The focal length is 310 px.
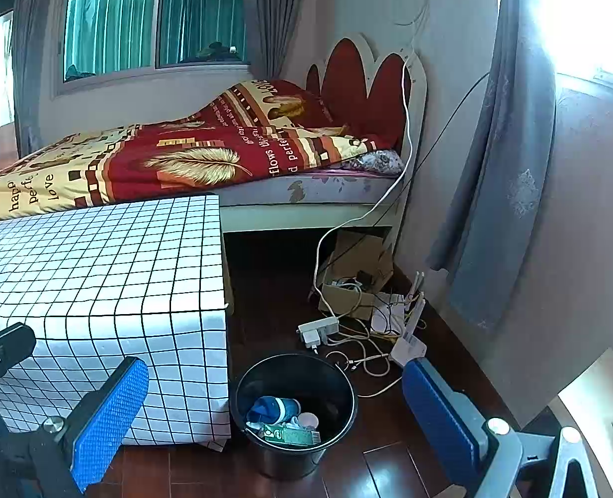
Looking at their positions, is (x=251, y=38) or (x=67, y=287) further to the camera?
(x=251, y=38)

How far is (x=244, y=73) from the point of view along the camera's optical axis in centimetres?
202.8

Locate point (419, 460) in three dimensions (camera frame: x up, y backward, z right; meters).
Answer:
(-0.539, -0.613, 0.312)

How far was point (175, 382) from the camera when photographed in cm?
46.8

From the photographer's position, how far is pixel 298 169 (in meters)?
0.97

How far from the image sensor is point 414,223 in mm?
1154

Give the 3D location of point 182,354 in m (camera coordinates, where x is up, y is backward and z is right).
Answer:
(-0.173, -0.451, -0.202)

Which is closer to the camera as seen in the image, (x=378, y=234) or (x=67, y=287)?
(x=67, y=287)

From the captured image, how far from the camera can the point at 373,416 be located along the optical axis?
73.7 cm

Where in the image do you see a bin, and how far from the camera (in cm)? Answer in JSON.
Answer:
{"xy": [295, 413], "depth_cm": 63.1}

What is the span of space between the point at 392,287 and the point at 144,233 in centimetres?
98.2

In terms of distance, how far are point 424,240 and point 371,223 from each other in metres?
0.22

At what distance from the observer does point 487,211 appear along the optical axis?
61.6 centimetres

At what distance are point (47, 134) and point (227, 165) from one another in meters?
2.04

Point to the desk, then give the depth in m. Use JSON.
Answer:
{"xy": [82, 266], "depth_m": 0.487}

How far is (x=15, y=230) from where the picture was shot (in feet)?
1.95

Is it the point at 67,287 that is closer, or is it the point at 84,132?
the point at 67,287

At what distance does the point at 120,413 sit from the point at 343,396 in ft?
1.88

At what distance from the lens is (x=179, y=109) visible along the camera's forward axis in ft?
6.49
